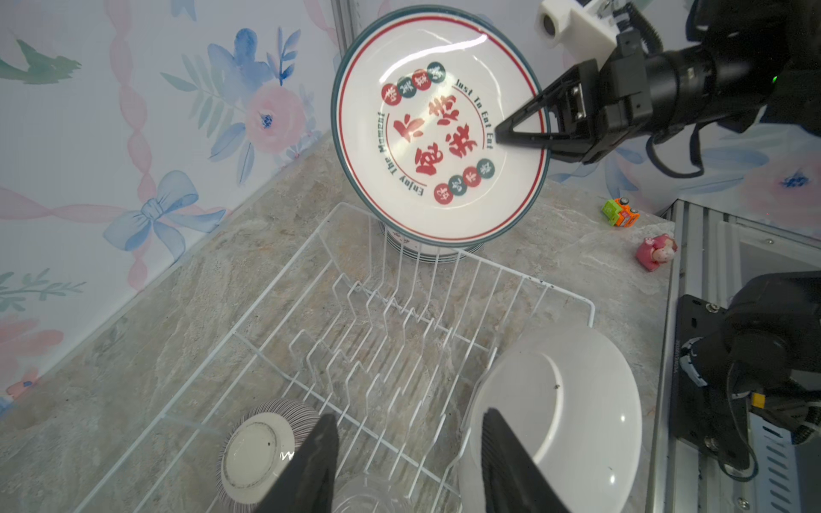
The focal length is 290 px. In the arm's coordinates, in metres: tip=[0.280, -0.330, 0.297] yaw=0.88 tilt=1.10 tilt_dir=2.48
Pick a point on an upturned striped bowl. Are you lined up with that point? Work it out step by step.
Upturned striped bowl: at (255, 449)
Going straight down, the gripper lands at: (416, 473)
Offset right in the picture: about -0.149 m
Offset up in the picture: about 0.016 m
Picture right, in the arm's axes = (cos(yaw), sin(yaw)) = (cos(0.88), sin(0.88)) = (0.637, 0.771)
Picture up, in the arm's axes = (-sin(yaw), cos(yaw)) = (-0.771, 0.637)
Move = offset right * picture right + offset up * picture up = -0.149 * (0.637, 0.771) + 0.016 * (-0.771, 0.637) = (-0.107, -0.105) m
Goal = tip + move = (0.280, -0.330) + (-0.107, -0.105) = (0.173, -0.435) m
Distance to move = sqrt((-0.107)^2 + (-0.105)^2) = 0.150 m
Lined up (within 0.02 m)? 0.150 >= 0.02, so no
